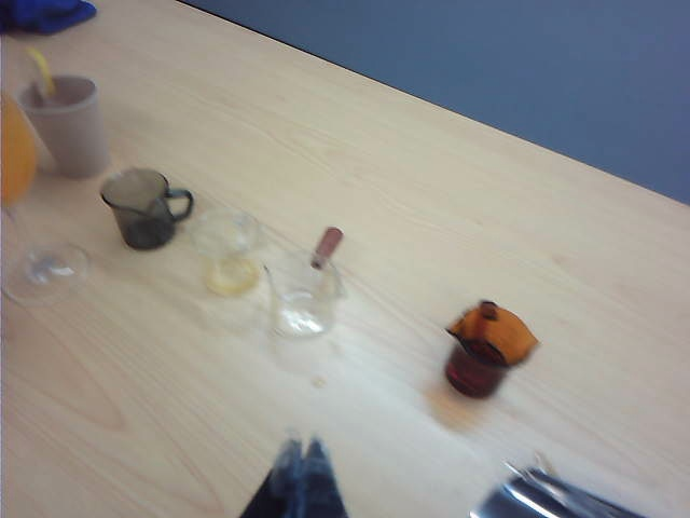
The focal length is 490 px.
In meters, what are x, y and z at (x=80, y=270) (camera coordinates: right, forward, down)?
(-0.258, 0.470, 0.012)

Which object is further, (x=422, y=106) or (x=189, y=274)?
(x=422, y=106)

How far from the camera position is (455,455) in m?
0.38

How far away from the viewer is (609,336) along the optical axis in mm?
470

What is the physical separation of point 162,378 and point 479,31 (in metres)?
0.56

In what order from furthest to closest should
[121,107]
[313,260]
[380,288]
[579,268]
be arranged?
[121,107], [579,268], [380,288], [313,260]

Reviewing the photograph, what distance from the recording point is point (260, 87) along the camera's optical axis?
717 millimetres

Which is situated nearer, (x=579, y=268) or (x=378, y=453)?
(x=378, y=453)

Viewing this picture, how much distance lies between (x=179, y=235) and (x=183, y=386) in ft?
0.57

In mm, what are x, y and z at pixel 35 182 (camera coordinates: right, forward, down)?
(-351, 547, -83)

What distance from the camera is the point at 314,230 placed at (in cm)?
53.2

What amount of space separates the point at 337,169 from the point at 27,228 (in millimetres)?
339

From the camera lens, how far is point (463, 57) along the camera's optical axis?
0.67m

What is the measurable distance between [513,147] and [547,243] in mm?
177

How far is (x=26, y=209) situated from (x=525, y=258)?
0.53 m

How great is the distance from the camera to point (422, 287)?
0.49m

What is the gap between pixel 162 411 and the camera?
1.263 feet

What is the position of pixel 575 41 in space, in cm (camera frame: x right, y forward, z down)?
(26.3, 57.8, -25.3)

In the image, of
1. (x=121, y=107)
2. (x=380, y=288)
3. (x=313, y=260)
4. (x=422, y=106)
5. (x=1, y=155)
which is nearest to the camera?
(x=1, y=155)

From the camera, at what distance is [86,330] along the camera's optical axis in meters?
0.43

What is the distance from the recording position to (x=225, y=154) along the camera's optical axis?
0.61 metres

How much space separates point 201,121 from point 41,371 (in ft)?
1.23

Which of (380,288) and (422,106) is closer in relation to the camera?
(380,288)
